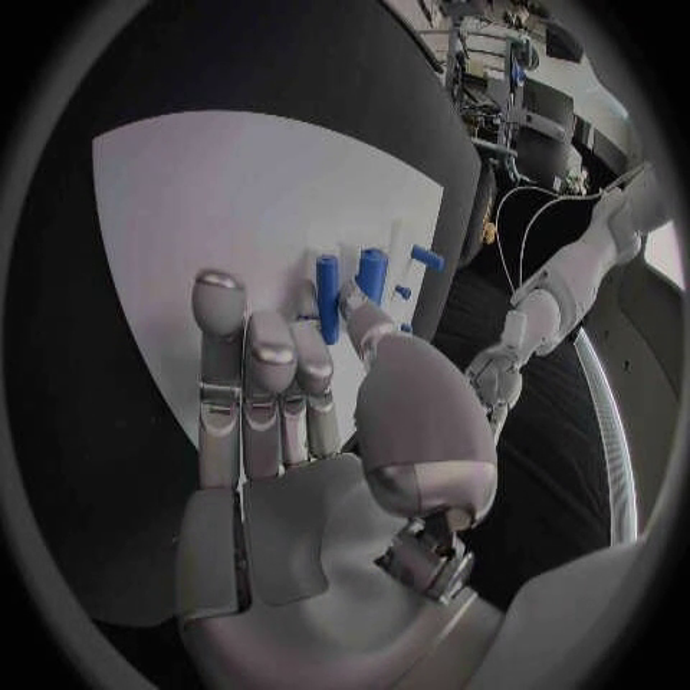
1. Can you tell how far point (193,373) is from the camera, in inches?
It's roughly 3.8 in from the lens.
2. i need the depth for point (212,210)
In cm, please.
It's 7.3 cm away.
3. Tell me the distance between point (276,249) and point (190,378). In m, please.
roughly 0.084 m
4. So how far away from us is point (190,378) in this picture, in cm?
It's 9.7 cm away.
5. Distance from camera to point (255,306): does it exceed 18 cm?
no
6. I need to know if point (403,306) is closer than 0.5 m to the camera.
yes
